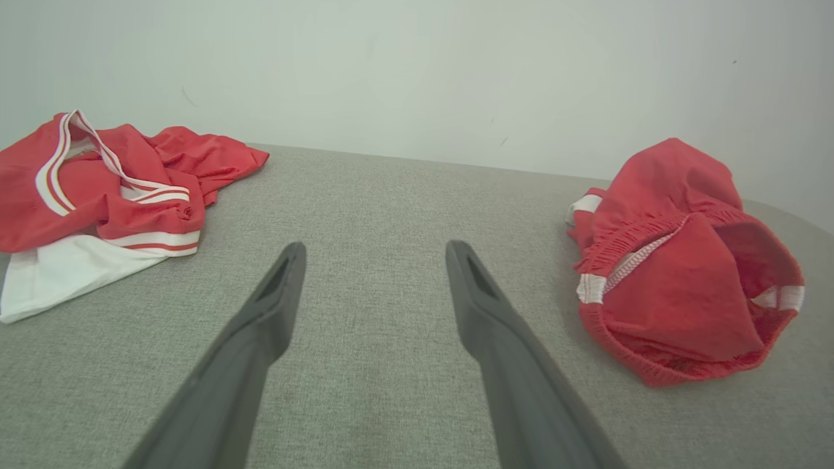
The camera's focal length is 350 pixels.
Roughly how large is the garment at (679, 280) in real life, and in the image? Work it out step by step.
Physical size ≈ 14.9 cm
Edge pixels: (610, 186), (745, 369)
Apparent size = √((745 - 610)² + (369 - 186)²) = 227 px
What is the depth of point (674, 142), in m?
0.283
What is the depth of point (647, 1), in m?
0.548
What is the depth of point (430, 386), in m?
0.209
